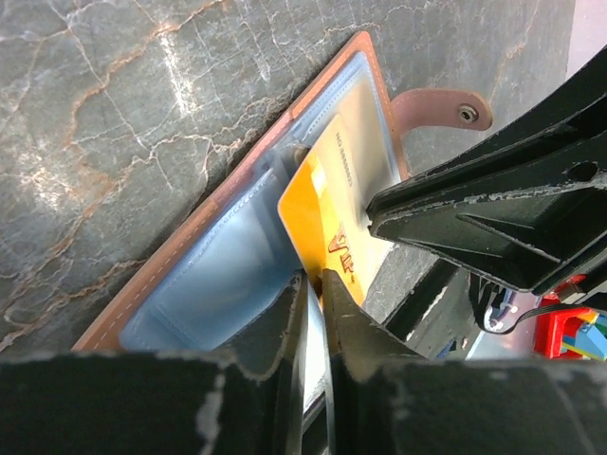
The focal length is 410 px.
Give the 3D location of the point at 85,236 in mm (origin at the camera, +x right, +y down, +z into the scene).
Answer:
(-53, 2, 101)

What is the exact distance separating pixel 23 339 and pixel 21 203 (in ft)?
0.102

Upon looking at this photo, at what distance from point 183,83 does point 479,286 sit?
12.75 inches

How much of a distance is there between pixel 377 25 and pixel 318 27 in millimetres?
43

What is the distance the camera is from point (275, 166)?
143 millimetres

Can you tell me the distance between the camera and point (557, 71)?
0.490 m

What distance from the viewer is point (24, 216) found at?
9.1cm

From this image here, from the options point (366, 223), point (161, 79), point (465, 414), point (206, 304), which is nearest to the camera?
point (465, 414)

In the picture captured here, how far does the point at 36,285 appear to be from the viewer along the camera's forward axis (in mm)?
95

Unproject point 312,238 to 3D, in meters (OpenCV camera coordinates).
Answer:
(0.003, 0.004, 0.148)

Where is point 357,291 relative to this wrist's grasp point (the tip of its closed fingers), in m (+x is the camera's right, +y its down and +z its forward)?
(0.020, 0.010, 0.036)

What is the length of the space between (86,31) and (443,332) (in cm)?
31.0

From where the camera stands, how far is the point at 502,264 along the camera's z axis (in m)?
0.184

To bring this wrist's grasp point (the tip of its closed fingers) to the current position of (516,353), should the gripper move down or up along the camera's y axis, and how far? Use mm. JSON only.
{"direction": "down", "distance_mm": 176}

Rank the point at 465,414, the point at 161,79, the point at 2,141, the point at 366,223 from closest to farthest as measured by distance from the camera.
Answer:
1. the point at 465,414
2. the point at 2,141
3. the point at 161,79
4. the point at 366,223

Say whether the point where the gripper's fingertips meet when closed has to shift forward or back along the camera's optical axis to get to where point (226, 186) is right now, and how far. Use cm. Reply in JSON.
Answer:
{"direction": "back", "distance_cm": 1.9}

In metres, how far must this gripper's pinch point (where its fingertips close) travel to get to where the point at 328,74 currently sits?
0.077

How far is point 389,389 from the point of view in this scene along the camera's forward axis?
0.103 feet

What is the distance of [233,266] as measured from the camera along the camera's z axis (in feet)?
0.445

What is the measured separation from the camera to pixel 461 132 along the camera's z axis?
27.8cm

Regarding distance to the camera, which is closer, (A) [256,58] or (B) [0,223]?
(B) [0,223]

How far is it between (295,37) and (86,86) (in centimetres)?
7.4

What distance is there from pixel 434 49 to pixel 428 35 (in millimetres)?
11

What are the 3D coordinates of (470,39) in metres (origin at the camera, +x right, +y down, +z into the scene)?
(0.108, -0.122, 0.260)

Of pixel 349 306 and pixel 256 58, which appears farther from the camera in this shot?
pixel 256 58

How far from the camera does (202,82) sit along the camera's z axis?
0.118 meters

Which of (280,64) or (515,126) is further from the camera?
(515,126)
